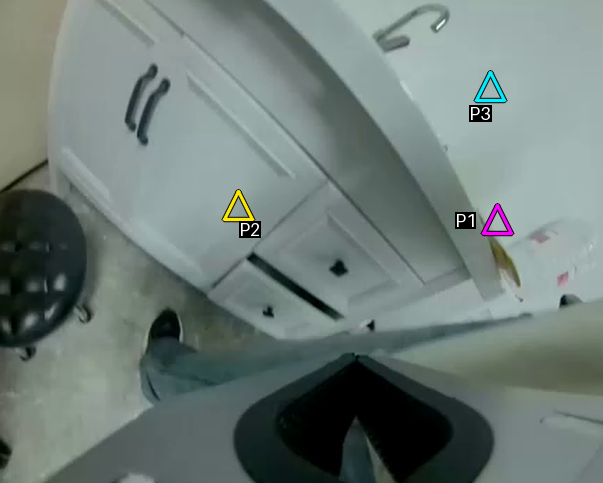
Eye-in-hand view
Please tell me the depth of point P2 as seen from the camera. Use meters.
0.410 metres
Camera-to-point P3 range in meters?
0.393 metres
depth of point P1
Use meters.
0.618 metres
